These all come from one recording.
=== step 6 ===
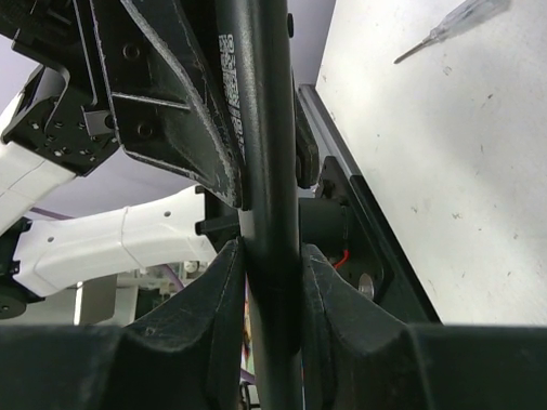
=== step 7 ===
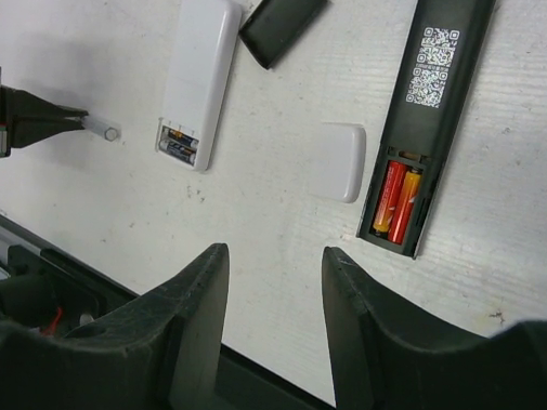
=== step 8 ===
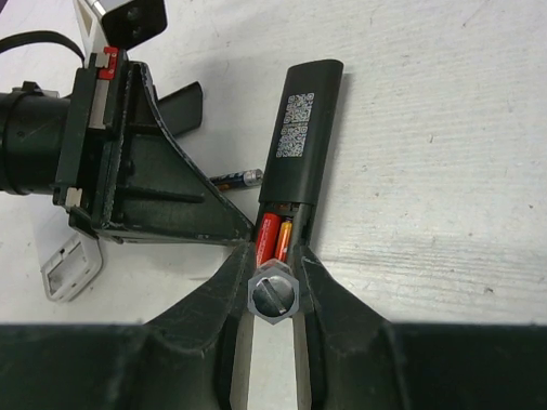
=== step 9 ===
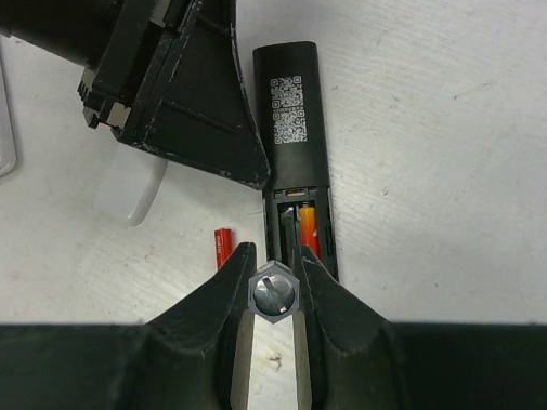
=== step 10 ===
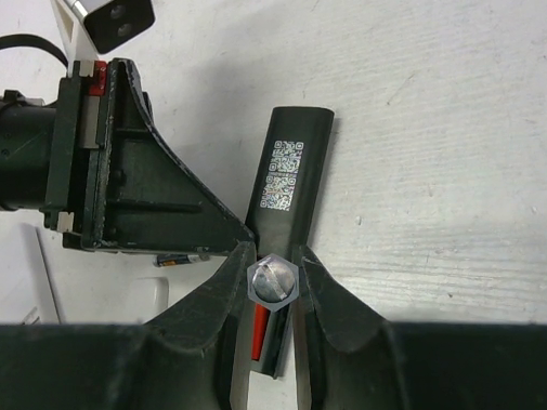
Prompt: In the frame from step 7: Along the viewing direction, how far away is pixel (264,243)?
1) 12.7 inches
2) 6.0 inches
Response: 1

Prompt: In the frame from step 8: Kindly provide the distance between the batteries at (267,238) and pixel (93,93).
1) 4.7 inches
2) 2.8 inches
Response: 1

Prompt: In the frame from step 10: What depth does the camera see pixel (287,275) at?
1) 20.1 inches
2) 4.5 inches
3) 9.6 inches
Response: 2

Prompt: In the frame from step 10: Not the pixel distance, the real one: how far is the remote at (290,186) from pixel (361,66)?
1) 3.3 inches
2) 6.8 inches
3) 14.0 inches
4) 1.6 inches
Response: 1

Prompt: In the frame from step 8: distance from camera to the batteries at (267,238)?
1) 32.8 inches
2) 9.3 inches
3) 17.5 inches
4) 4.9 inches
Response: 2

